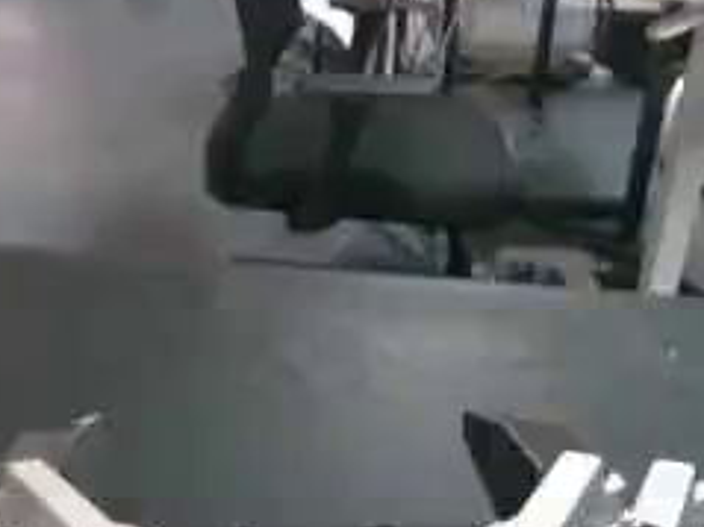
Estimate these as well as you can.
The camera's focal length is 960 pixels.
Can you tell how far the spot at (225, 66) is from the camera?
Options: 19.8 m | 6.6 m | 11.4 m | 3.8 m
3.8 m
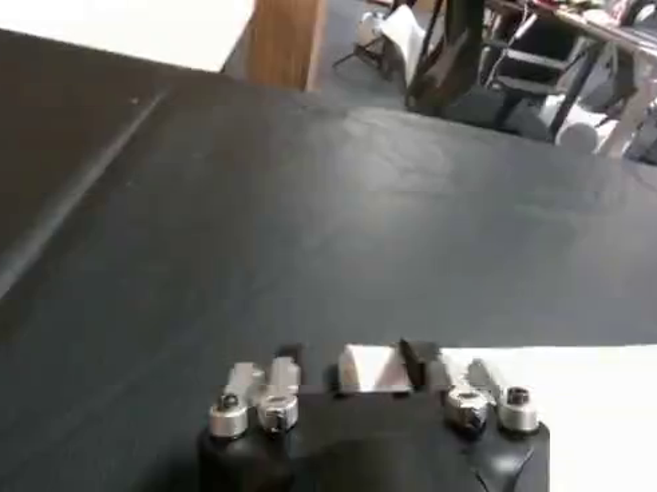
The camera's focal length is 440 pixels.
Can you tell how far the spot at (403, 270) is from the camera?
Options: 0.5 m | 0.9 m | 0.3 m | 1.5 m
0.3 m
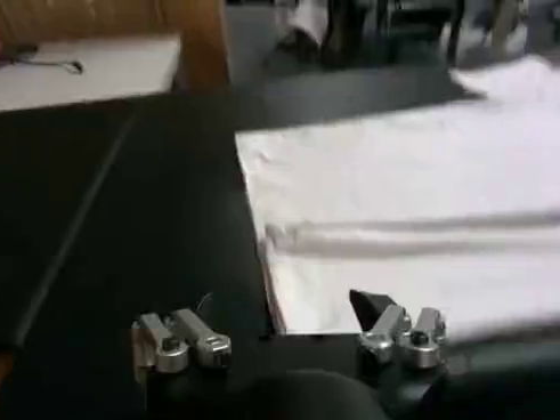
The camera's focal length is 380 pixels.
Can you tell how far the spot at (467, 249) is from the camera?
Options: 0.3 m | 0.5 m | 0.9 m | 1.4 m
0.3 m
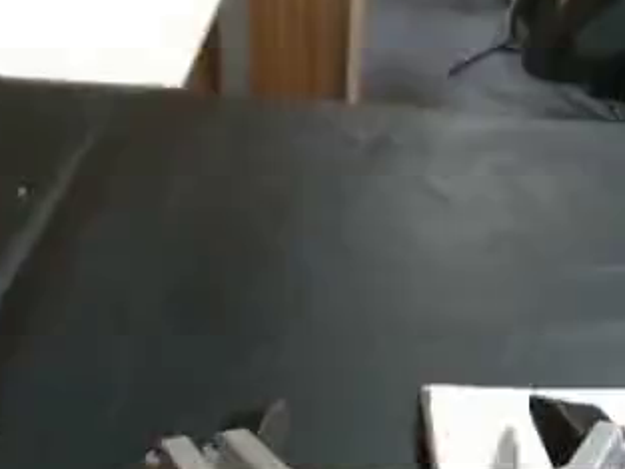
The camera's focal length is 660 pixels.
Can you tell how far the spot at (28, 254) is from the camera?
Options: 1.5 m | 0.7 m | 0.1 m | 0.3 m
0.3 m
